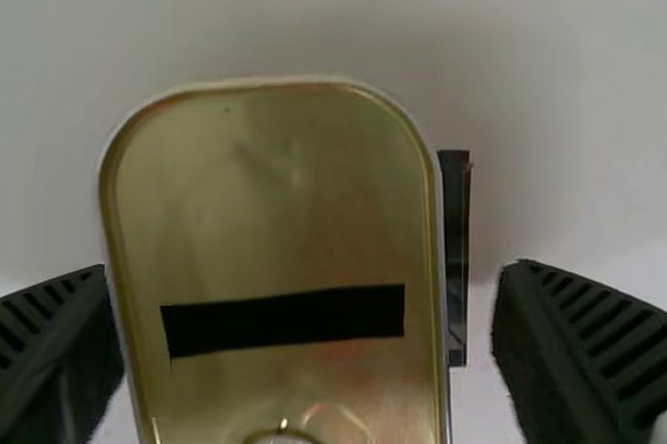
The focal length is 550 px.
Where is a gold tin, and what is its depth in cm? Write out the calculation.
Pixel: (281, 217)
Edge pixels: (121, 333), (447, 322)
Span in pixels = √((447 − 121)² + (333 − 322)²) = 326 px
True span ≈ 5.8 cm
Depth = focal length × true span / span in pixels = 550 × 5.8 / 326 = 9.8 cm
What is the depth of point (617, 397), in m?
0.078
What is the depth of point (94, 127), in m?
0.130
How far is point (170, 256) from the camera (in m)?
0.092
